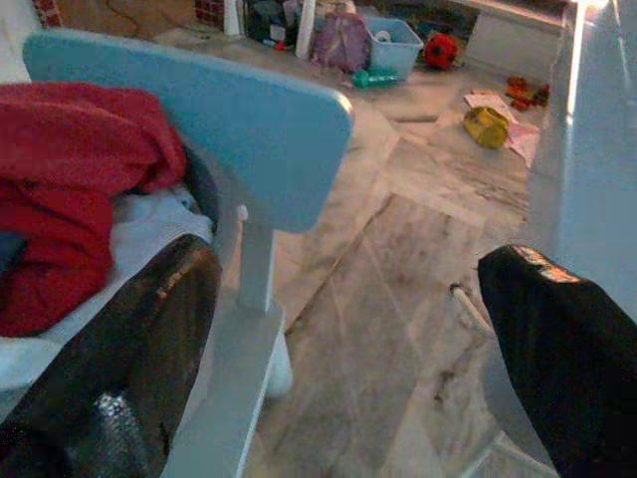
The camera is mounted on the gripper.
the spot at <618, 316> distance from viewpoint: 6.6 centimetres
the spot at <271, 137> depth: 43.4 centimetres
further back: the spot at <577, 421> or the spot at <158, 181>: the spot at <158, 181>
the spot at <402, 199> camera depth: 126.4 centimetres
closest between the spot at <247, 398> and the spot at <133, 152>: the spot at <133, 152>
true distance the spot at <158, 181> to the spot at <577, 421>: 35.1 centimetres
